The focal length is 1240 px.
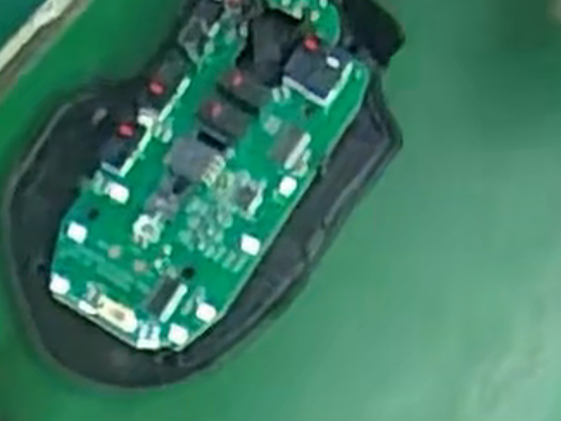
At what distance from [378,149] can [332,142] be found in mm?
12

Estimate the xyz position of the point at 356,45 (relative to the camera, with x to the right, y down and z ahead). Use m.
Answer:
(0.019, -0.042, 0.316)

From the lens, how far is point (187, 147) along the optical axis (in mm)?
306

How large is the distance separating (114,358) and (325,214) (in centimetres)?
6.2

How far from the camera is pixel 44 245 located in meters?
0.30

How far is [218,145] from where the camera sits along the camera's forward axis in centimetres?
30.5

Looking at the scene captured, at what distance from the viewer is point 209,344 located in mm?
296

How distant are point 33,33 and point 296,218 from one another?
0.289 ft

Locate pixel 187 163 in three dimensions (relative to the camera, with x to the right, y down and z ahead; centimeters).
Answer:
(-2.3, -1.2, 30.4)

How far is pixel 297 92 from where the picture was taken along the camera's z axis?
30.9 centimetres

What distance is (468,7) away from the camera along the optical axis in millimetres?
329

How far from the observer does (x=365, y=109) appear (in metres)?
0.31

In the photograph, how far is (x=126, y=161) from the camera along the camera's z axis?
304 millimetres

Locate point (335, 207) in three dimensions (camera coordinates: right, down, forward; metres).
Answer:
(0.014, -0.001, 0.307)

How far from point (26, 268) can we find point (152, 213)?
33 millimetres

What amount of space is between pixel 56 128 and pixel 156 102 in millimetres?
26

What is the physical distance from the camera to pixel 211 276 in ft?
0.97
